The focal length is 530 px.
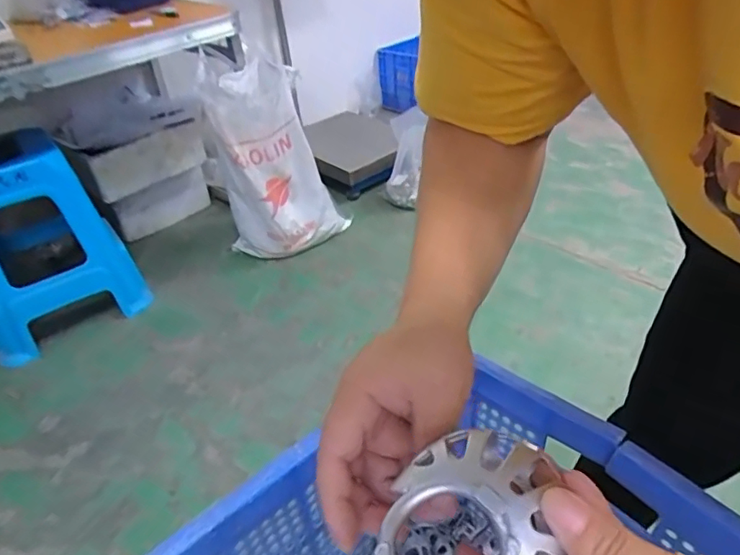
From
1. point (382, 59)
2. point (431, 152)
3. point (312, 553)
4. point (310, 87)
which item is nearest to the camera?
point (431, 152)

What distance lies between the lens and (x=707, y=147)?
0.728 ft

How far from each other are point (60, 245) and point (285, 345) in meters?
0.79

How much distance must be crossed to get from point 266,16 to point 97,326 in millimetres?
1073

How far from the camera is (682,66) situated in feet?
0.66

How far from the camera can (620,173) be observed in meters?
1.82

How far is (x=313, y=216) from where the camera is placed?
1.51 metres

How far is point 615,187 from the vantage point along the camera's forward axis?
1732 mm

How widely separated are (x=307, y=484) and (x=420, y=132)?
1.34 m

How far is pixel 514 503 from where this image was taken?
0.664 feet

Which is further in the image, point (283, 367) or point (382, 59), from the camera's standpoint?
point (382, 59)

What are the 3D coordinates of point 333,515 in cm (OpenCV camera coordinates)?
(-1.7, 11.0, 24.3)

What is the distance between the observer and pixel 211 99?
1.18 meters

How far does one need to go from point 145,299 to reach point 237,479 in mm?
645

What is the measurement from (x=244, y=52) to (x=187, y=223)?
63.0cm

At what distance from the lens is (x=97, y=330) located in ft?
4.77

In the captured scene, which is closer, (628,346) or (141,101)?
(628,346)

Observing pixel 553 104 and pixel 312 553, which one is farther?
pixel 312 553

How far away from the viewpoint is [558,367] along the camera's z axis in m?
1.22

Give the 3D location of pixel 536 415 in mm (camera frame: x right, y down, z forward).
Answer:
(144, 120, 456)

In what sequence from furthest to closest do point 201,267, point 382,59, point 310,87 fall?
point 382,59
point 310,87
point 201,267

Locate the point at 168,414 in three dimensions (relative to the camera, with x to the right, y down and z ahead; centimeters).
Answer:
(-46.7, 31.6, 121.2)

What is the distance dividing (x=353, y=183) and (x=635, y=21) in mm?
1575
